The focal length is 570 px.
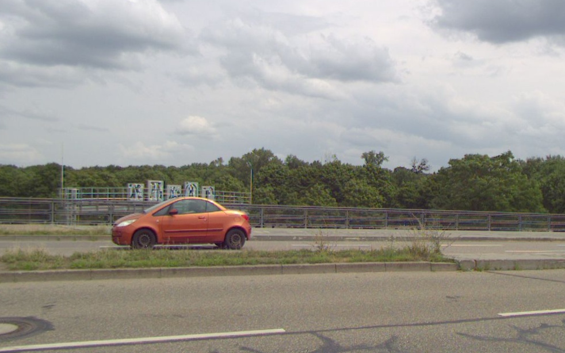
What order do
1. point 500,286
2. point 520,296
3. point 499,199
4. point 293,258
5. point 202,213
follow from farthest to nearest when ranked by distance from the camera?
1. point 499,199
2. point 202,213
3. point 293,258
4. point 500,286
5. point 520,296

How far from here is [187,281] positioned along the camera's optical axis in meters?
8.55

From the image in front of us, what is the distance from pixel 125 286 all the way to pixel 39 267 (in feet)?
4.76

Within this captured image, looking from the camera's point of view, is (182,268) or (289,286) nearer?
(289,286)

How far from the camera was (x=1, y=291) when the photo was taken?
7.41 meters

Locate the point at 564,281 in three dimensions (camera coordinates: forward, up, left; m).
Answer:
(9.22, -1.71, -4.78)

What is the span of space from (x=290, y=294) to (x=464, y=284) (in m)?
2.99

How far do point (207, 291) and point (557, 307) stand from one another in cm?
467

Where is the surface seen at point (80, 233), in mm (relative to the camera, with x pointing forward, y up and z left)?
(20017, -1915, 6946)

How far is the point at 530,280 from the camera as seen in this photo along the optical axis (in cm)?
936

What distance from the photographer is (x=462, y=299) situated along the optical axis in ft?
24.8

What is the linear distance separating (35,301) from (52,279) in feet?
4.71

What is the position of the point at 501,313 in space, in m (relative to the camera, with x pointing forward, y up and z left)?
(6.87, -1.65, -2.76)

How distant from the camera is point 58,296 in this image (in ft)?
23.7

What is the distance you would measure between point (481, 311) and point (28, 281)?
620 cm

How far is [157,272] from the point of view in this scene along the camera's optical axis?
8.89 meters

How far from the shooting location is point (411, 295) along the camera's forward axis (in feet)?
25.7

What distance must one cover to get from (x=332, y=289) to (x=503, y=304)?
93.0 inches

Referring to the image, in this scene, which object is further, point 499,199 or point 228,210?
point 499,199

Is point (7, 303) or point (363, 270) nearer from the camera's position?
point (7, 303)

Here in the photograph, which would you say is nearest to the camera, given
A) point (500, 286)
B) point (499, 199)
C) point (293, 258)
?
point (500, 286)

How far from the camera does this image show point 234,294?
25.5ft

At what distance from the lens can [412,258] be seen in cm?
1061
